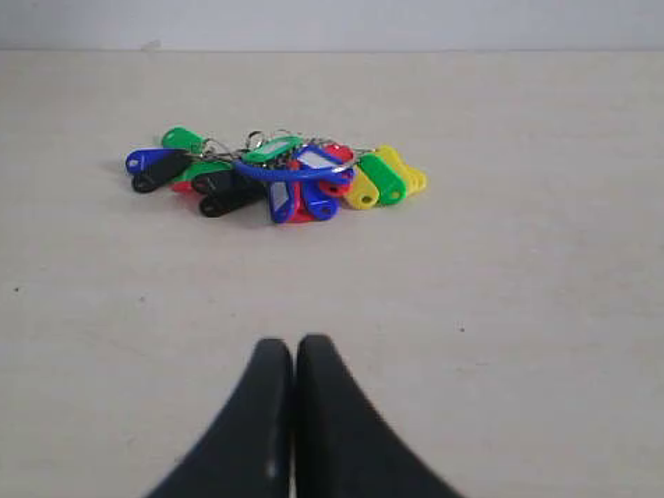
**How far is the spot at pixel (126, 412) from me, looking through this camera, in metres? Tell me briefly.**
Roughly 0.331 m.

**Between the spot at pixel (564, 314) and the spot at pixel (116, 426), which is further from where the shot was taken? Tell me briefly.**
I'd go with the spot at pixel (564, 314).

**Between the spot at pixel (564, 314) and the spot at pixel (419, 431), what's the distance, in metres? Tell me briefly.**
It's about 0.114 m.

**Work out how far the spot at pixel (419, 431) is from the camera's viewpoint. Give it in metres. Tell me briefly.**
0.324 m.

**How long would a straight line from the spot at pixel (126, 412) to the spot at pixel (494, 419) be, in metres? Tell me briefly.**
About 0.173 m.

